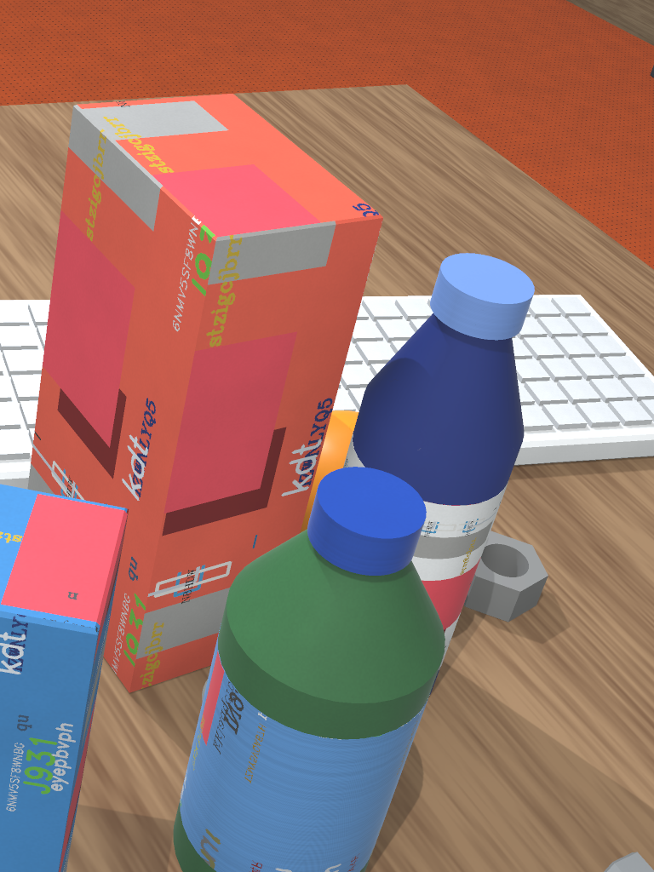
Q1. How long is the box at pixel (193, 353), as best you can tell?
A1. about 20.4 cm

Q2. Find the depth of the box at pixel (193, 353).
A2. about 42.0 cm

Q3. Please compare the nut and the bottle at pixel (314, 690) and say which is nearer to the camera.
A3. the bottle

